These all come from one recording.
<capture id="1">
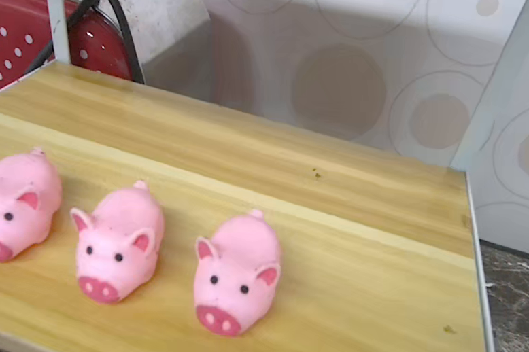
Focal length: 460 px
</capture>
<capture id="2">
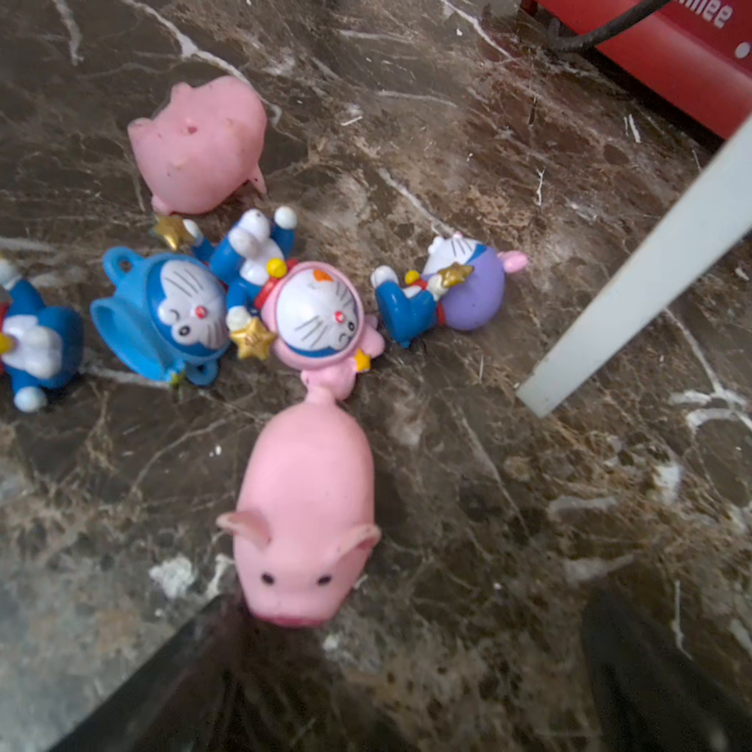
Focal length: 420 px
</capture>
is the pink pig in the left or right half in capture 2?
left
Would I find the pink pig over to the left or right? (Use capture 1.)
left
